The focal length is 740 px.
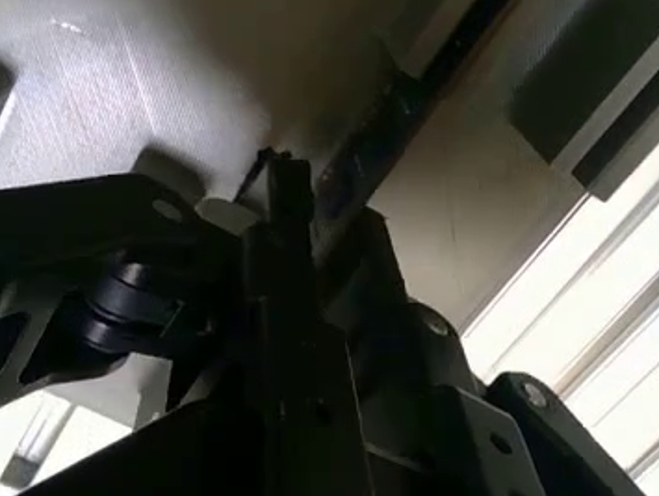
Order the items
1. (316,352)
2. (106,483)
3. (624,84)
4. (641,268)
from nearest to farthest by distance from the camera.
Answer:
1. (106,483)
2. (316,352)
3. (624,84)
4. (641,268)

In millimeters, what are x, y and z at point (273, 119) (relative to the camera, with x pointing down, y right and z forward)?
(-27, -12, 157)

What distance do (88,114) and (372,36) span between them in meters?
0.06

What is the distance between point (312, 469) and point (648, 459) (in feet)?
0.61

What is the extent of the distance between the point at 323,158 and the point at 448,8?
4.7 cm

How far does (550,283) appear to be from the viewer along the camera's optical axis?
0.628ft

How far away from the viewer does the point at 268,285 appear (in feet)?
0.34

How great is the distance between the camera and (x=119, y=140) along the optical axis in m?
0.16

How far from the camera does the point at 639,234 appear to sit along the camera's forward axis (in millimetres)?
186

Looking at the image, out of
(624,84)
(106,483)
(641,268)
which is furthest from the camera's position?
(641,268)

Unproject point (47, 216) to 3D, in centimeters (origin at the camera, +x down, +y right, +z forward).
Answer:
(-0.4, -3.8, 9.7)

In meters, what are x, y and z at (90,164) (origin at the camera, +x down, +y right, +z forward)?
(-0.018, -0.053, 0.159)

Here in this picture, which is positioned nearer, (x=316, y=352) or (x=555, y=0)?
(x=316, y=352)

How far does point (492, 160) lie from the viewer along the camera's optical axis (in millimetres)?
165

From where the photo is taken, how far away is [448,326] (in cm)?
12.0

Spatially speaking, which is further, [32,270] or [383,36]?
[383,36]

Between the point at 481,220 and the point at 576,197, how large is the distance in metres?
0.03

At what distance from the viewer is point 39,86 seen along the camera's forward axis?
0.15 meters

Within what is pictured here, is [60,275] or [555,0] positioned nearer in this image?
[60,275]

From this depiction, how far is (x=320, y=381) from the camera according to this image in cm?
8.5

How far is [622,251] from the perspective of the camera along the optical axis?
18.9cm

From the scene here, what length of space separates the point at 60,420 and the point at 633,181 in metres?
0.16

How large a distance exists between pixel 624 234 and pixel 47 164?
0.455ft
